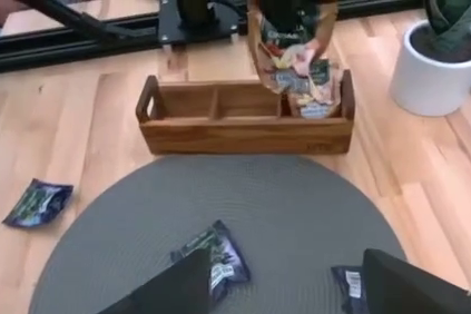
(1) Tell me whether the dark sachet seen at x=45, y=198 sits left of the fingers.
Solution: Yep.
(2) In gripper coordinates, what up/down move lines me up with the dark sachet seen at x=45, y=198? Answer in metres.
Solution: Down 0.087 metres.
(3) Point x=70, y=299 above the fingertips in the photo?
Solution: Nope.
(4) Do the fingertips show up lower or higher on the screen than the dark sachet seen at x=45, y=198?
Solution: Lower.
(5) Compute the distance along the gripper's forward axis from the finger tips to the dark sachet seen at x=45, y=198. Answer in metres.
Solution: Approx. 0.297 metres.
